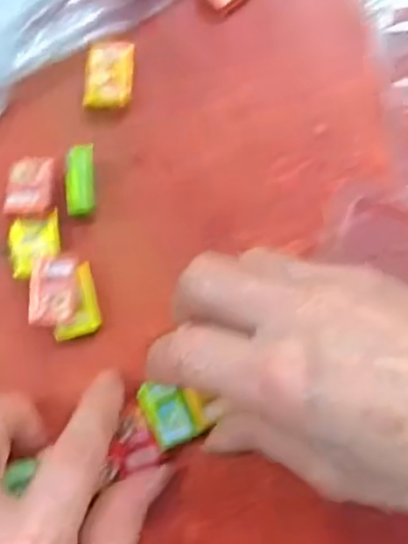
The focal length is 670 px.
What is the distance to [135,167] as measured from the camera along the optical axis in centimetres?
27.4

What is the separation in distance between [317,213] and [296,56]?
2.50 inches

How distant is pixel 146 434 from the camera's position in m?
0.253

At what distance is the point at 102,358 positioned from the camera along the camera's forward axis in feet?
0.861

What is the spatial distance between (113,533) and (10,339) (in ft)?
0.285

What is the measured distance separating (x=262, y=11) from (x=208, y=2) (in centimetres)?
2.2

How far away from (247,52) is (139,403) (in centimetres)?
14.7

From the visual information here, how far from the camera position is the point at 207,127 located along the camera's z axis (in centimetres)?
27.9

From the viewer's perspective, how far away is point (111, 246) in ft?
0.874

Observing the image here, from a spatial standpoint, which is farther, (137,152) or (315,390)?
(137,152)

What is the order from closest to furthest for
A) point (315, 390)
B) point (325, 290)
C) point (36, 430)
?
point (315, 390), point (325, 290), point (36, 430)

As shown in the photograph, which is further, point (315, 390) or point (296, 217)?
point (296, 217)

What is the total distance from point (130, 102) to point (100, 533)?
0.168m

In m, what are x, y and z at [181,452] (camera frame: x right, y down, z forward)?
(-0.009, 0.070, 0.255)

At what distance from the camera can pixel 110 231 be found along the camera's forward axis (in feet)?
0.877

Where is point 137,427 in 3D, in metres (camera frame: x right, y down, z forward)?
(-0.026, 0.060, 0.253)

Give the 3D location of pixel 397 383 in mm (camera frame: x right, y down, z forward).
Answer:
(53, 31, 186)

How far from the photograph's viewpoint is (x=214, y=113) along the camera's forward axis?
279 millimetres

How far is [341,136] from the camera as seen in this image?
27.7cm

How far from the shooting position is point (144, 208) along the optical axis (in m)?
0.272

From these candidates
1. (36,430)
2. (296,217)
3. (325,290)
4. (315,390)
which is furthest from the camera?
(296,217)

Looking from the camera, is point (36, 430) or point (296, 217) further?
point (296, 217)

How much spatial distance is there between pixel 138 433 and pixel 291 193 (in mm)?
113
